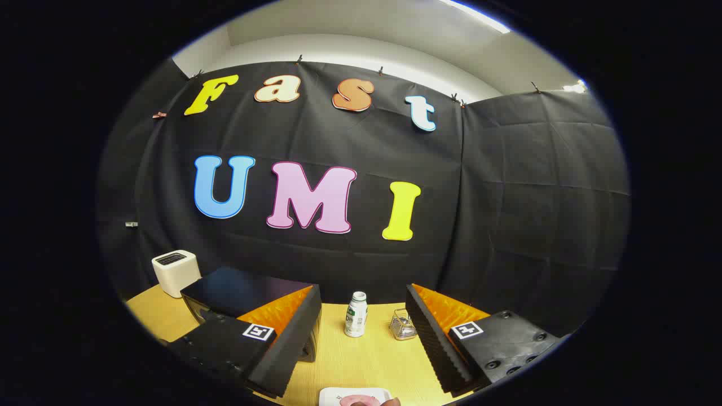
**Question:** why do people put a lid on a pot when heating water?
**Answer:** The lid keeps heat in, so the water boils sooner.

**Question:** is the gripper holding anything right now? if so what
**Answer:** nothing, the jaws are open

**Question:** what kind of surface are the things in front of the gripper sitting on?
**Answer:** a light wooden tabletop

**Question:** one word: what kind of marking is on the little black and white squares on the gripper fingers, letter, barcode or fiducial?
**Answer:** fiducial

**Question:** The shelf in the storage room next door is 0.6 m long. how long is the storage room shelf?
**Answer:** The storage room shelf is 0.6 m long.

**Question:** Given 8 inches, is the spot at pixel (x=474, y=311) nearer the camera than that? Answer yes or no.
**Answer:** Yes

**Question:** How much distance separates the camera from the spot at pixel (x=473, y=278)? (in inches) No need to be exact.
**Answer:** 31

**Question:** Camera-to-small white bottle at pixel (x=356, y=314) range? (in inches) No need to be exact.
**Answer:** 17

